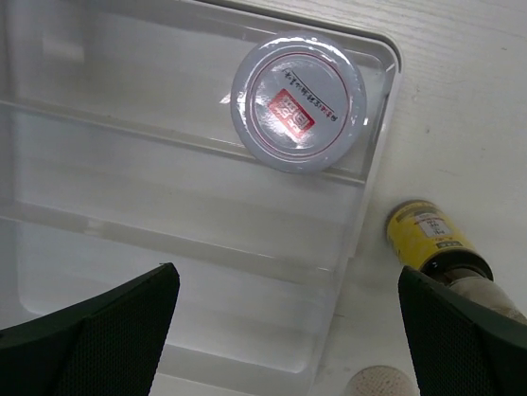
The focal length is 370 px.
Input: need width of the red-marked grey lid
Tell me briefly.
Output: Close to 6.0 cm.
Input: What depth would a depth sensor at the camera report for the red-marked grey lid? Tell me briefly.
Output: 16.3 cm.
